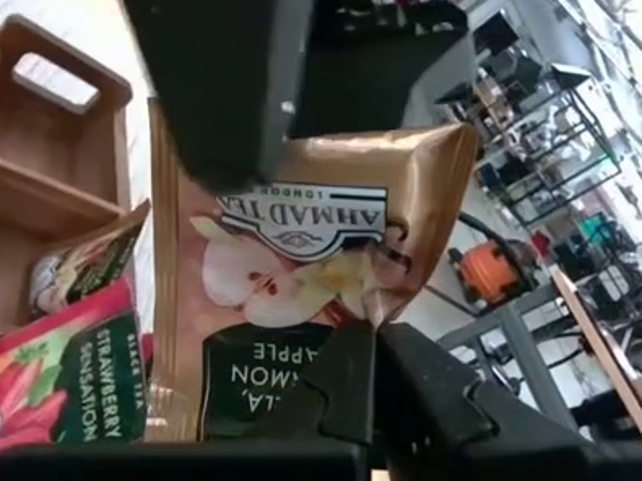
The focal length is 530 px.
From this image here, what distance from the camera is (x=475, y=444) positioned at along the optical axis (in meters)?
0.057

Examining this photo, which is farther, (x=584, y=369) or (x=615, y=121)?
(x=615, y=121)

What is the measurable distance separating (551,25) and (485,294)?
112.73 inches

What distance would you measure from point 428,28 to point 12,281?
21.3cm

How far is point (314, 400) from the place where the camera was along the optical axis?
67 mm

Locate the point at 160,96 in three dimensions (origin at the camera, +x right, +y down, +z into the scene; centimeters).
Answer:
(-2.4, -2.2, 7.9)

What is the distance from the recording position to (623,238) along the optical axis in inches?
170.77

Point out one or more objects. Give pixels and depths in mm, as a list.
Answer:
- pale brown tea sachet (304, 257): 105 mm
- red sachet (43, 387): 161 mm

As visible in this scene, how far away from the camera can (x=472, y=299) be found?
398.3 centimetres

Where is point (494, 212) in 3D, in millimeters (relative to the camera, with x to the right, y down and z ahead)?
(1652, -270, 4979)

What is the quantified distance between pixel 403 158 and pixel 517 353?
2663mm

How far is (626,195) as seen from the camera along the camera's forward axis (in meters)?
4.503

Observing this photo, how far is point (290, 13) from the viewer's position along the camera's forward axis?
3.00 inches

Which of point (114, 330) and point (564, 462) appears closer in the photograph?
point (564, 462)

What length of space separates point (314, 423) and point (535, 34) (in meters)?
5.709

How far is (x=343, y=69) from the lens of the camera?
0.149m

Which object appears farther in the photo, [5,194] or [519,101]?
[519,101]

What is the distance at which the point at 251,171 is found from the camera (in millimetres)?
75
